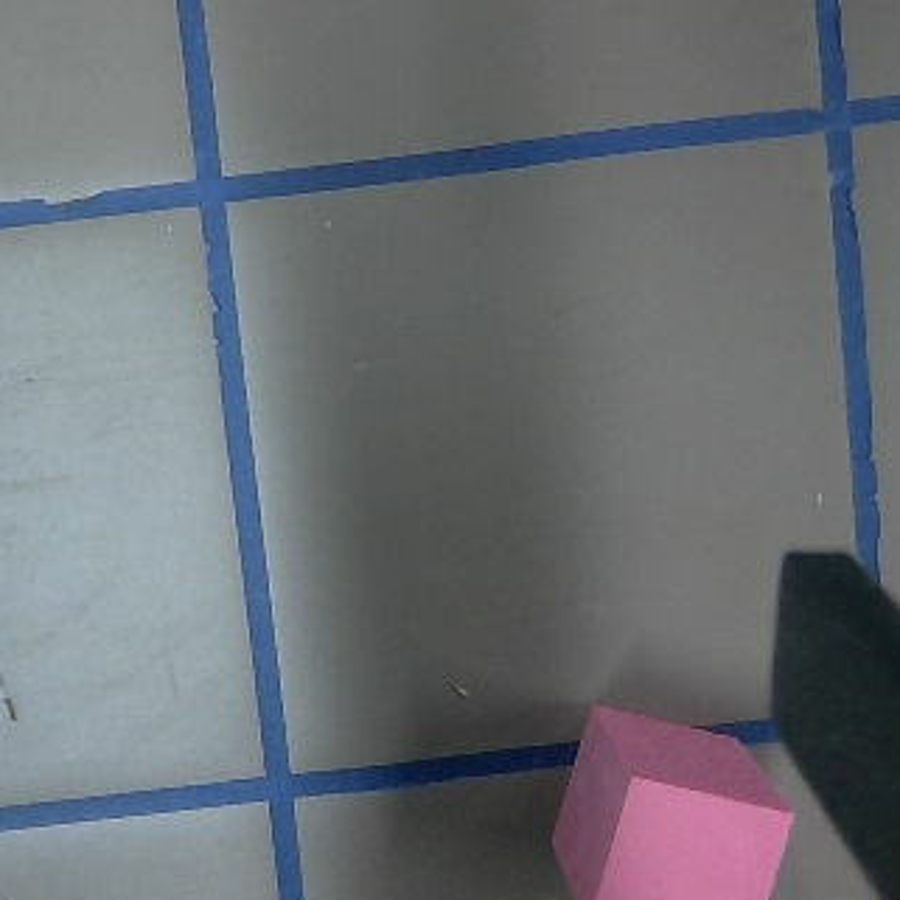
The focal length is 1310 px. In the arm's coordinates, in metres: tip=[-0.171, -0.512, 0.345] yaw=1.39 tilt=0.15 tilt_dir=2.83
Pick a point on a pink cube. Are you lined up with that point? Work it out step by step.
Pink cube: pixel (671, 825)
Going straight down, the gripper lands at: (320, 312)
Gap right in the image ~ 0.118 m
Gap up in the image ~ -0.174 m
Image right, in the arm's axes = (cos(yaw), sin(yaw)) = (cos(1.39), sin(1.39)) = (0.180, 0.984)
Image up, in the arm's axes = (-sin(yaw), cos(yaw)) = (-0.984, 0.180)
Move = gap right * image right + gap up * image up = 0.118 * (0.180, 0.984) + (-0.174) * (-0.984, 0.180) = (0.192, 0.085) m
Goal = tip + move = (-0.171, -0.512) + (0.192, 0.085) = (0.021, -0.427) m
Distance to move = sqrt(0.192**2 + 0.085**2) = 0.210 m
Lined up (within 0.02 m)? 0.210 >= 0.02, so no
